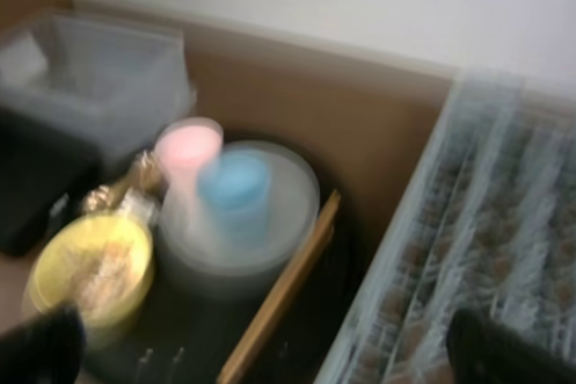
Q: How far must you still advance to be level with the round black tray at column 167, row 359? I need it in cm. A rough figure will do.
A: About 19 cm
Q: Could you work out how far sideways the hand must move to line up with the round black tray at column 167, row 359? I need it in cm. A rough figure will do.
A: Left by 9 cm
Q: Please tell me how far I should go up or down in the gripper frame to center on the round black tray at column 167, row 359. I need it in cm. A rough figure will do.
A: Down by 23 cm
